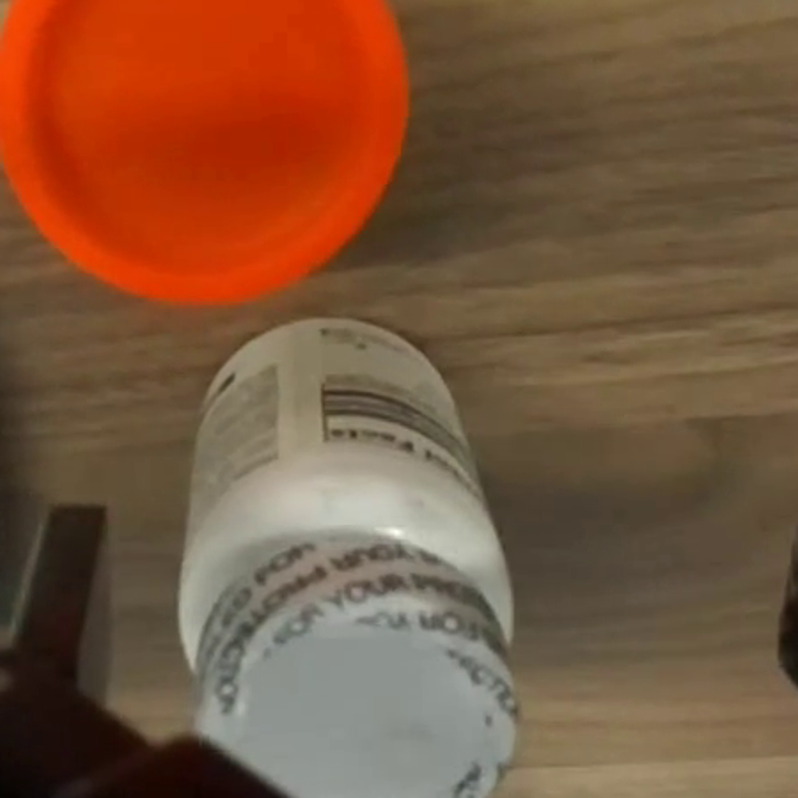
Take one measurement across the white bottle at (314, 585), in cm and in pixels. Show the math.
True span ≈ 4.3 cm
Endpoints: (182, 590), (506, 578)
Span in the image = sqrt((506 - 182)^2 + (590 - 578)^2) = 324 px
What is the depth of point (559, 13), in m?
0.21
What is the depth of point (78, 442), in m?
0.24
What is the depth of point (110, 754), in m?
0.10
